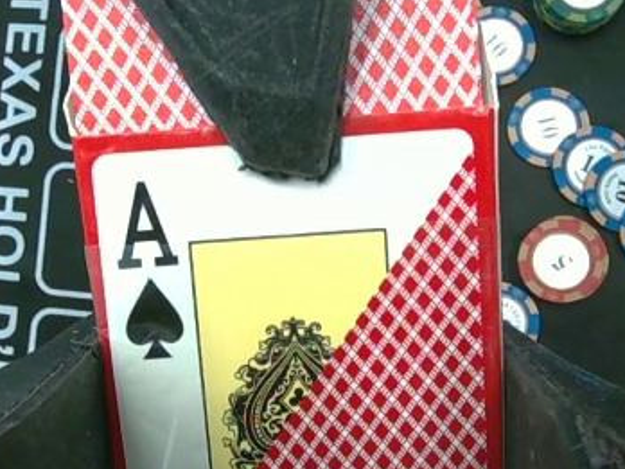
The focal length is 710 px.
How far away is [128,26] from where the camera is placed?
11.0 centimetres

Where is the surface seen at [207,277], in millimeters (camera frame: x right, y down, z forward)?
(-16, 7, 109)

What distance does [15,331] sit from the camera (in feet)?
1.247

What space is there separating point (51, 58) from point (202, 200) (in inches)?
12.46

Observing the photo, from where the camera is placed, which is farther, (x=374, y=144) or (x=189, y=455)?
(x=374, y=144)

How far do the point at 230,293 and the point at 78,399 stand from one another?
0.027 meters

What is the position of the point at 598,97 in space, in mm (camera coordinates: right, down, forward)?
(144, -68, 350)

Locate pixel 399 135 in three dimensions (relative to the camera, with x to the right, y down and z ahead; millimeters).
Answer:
(14, -15, 110)

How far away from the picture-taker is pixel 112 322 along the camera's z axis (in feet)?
0.360

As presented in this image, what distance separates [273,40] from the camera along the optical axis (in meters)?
0.099

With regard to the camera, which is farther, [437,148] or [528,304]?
[528,304]

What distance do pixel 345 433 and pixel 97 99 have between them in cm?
6.5

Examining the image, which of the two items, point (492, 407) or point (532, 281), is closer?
point (492, 407)

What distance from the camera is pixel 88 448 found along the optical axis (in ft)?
0.244

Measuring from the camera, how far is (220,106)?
0.335 ft

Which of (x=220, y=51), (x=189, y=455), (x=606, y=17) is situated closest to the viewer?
(x=189, y=455)

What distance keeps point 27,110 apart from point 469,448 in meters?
0.366

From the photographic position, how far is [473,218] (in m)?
0.110

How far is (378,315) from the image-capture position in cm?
11.0

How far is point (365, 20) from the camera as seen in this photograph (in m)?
0.110

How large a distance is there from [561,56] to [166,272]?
0.301m

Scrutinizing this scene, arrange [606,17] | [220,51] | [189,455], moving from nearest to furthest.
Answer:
[189,455] < [220,51] < [606,17]
